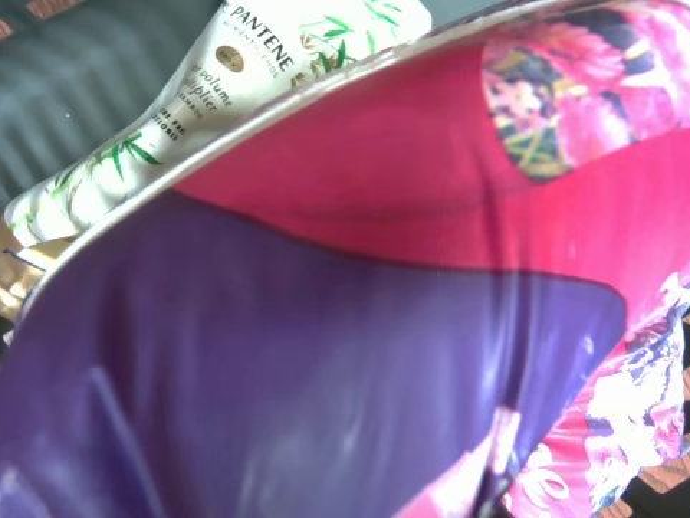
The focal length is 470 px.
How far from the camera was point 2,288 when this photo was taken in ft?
0.561

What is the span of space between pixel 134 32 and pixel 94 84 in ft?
0.097

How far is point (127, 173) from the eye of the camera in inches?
6.68

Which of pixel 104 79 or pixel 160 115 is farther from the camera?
pixel 104 79

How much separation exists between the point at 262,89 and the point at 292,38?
0.024 metres

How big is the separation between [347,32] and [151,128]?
8.8 cm

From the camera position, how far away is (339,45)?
0.191 meters

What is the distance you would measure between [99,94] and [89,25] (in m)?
0.029

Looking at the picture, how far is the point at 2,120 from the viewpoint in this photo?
20.4 cm

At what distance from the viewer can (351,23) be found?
0.193 metres

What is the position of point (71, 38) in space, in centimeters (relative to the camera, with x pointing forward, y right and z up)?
(20.0, -11.8, 9.5)

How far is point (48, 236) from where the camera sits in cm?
17.1

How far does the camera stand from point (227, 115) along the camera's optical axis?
0.180 meters

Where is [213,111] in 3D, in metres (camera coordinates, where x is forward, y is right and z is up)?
(0.175, -0.049, 0.055)

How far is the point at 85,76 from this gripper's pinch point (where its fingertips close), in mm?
200

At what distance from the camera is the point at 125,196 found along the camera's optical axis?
0.172 metres

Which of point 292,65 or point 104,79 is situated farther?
point 104,79

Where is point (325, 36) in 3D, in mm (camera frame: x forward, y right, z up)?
(188, -8, 90)

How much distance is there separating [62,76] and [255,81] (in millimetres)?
96

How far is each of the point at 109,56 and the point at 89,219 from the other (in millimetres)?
87

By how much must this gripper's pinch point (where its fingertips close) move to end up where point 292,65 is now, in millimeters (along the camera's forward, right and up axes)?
(89, -20, 110)

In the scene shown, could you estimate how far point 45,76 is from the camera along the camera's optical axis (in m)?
0.204

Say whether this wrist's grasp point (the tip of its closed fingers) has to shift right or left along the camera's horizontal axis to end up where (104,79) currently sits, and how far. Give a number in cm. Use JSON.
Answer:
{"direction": "left", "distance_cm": 10.9}
